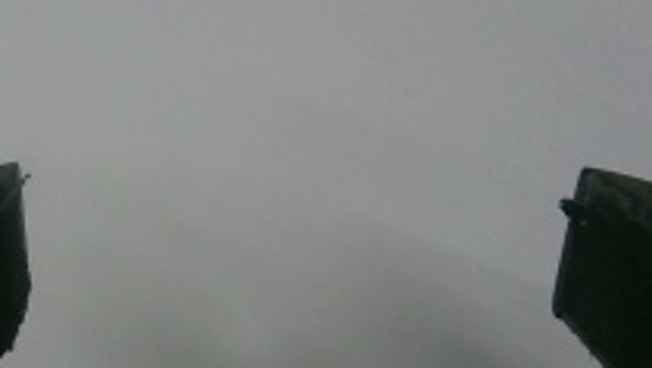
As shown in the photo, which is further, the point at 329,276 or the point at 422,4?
the point at 422,4

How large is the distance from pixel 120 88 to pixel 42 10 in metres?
0.05

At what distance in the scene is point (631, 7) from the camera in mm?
243

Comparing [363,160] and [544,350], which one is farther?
[363,160]

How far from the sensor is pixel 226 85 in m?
0.21

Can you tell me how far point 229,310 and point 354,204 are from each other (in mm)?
46

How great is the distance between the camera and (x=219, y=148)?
0.20 m

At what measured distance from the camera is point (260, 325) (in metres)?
0.17

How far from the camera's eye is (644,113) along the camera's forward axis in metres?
0.21

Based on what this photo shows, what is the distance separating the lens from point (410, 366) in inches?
6.48

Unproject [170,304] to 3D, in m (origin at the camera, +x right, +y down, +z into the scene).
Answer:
(-0.040, 0.031, 0.169)

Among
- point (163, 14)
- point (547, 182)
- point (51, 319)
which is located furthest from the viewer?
point (163, 14)

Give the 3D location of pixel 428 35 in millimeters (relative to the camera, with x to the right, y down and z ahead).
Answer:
(33, -49, 231)

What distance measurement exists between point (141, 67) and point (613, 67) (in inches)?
5.87

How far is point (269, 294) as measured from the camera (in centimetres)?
17.3

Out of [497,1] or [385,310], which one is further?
[497,1]

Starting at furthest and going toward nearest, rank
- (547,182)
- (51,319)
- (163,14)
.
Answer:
(163,14) → (547,182) → (51,319)

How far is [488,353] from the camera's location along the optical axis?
168 mm

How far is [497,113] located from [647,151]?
4.1cm

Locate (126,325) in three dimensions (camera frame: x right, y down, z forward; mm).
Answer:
(-50, 36, 164)

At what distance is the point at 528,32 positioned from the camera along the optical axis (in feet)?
0.77

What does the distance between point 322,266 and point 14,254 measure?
0.346 feet

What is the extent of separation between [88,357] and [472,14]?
16.6 centimetres
